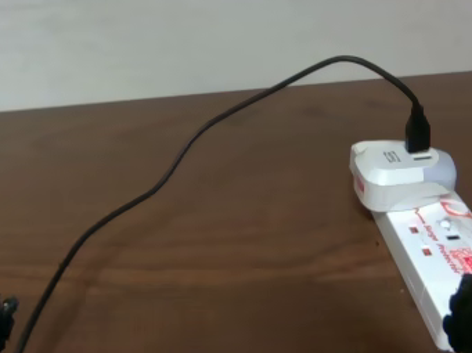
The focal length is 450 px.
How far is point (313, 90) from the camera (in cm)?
59.1
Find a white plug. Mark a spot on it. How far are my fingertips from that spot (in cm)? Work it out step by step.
Where the fingertips would meet: at (213, 326), depth ≈ 9.5 cm
White plug: at (402, 179), depth ≈ 31.8 cm
Ahead = object depth - fingertip depth = 31.8 - 9.5 = 22.3 cm
Right of the fingertips ≈ 13.3 cm
Down from the fingertips ≈ -2.2 cm
Straight-line distance = sqrt(ahead^2 + right^2 + down^2) = sqrt(22.3^2 + 13.3^2 + (-2.2)^2) = 26.1 cm
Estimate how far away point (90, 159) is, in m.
0.498
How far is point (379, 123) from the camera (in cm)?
49.5
